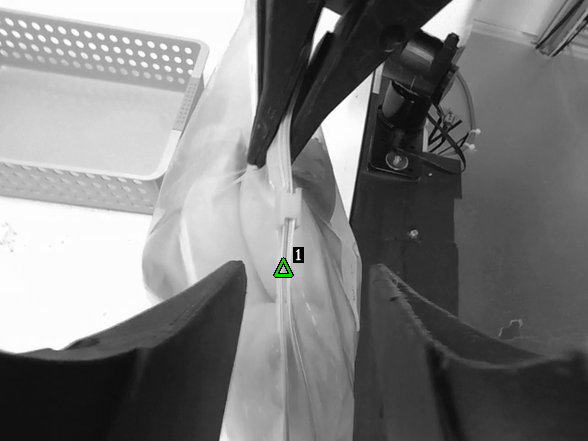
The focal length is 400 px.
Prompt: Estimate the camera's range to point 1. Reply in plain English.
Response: Its depth is about 144 millimetres.

